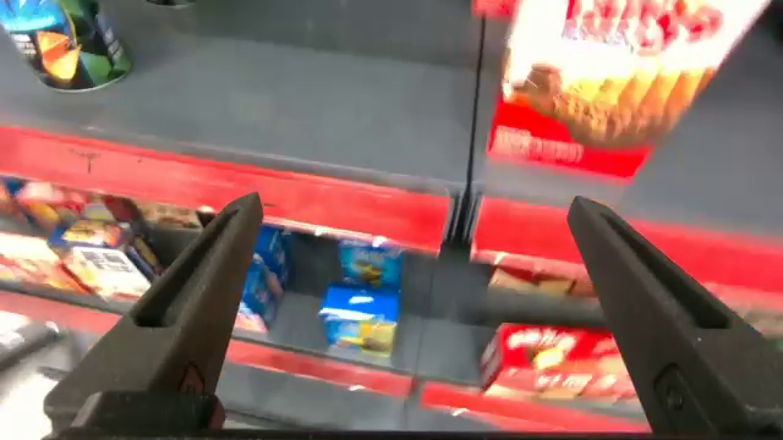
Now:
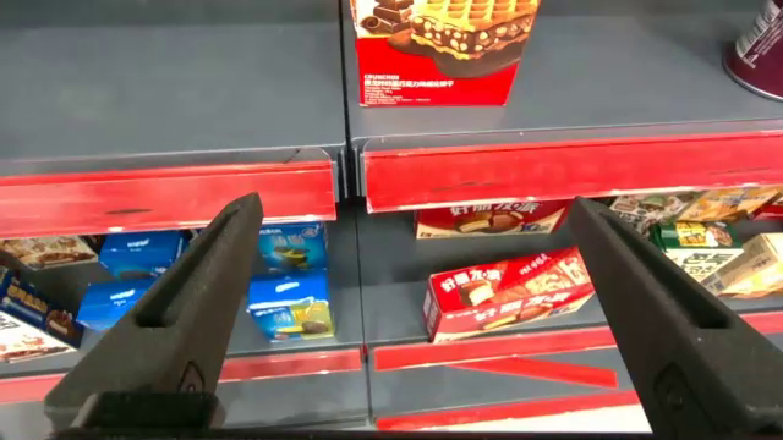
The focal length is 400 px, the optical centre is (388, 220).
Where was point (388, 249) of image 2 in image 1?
[460, 287]
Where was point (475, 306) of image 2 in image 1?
[539, 368]
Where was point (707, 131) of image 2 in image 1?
out of view
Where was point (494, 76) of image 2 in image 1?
[625, 151]
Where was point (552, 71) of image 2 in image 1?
[685, 155]
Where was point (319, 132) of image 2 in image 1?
[443, 170]
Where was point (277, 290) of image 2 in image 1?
[351, 300]
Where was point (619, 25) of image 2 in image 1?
[771, 120]
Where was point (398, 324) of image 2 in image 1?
[454, 364]
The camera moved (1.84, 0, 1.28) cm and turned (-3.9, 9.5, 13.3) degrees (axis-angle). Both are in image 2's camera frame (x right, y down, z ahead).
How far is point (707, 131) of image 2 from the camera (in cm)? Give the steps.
Match in image 1: out of view, so can't triangulate
Estimated depth ≈ 19.2 cm
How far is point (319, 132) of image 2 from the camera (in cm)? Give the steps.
Match in image 1: (443, 170)
Lens distortion: small
Without the rotation = (443, 170) rotated by (3.9, -9.5, -13.3) degrees = (361, 139)
Shift in x = 361 - 319 = 42 px
Pixels from centre = 361 - 388 = -27 px
Depth = (focal length × move right - pixels from centre × move ahead) / shift = (400 × 1.84 - (-27) × 1.28) / 42 = (736 - (-34.56)) / 42 = 770.56 / 42 = 18.3 cm
